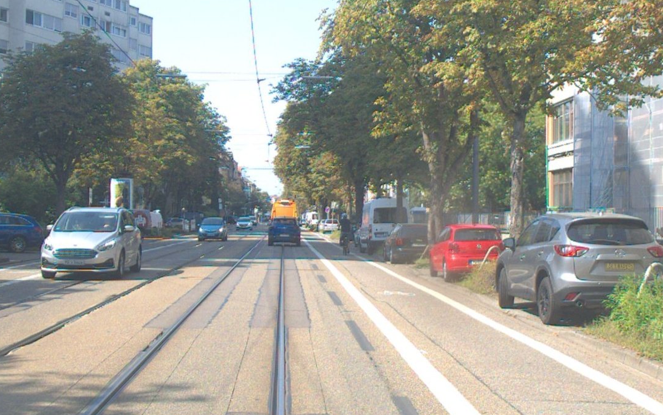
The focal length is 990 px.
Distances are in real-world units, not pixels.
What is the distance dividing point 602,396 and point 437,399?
1.57 meters

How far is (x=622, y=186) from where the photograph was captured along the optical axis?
47.1 metres

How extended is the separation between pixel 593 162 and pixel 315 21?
2428cm

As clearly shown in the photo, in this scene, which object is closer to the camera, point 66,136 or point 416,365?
point 416,365

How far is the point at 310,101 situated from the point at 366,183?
5.91 meters

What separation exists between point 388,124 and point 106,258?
15030 millimetres

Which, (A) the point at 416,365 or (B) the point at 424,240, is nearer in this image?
(A) the point at 416,365

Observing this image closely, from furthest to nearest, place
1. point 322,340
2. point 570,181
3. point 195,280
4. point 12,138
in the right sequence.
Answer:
1. point 570,181
2. point 12,138
3. point 195,280
4. point 322,340

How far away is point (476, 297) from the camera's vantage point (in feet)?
66.8

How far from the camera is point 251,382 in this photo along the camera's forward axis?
29.4 ft

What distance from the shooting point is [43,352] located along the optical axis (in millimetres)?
10701

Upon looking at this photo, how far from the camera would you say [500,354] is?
1128 cm

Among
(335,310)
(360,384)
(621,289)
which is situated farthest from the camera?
(335,310)

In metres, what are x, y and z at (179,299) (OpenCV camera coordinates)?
(-2.67, 1.55, 17.50)

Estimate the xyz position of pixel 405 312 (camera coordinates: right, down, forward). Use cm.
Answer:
(120, 162, 1612)

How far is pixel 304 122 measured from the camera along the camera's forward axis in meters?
63.3

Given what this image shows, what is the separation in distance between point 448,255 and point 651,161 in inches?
867

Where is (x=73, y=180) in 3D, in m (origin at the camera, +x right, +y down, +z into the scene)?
(-17.05, -1.73, 65.49)

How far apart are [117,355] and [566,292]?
7.16m

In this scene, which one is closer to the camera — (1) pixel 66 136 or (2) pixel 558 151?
(1) pixel 66 136

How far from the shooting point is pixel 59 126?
5020cm

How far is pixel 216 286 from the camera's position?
69.3ft

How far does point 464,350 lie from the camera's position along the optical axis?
1161 cm
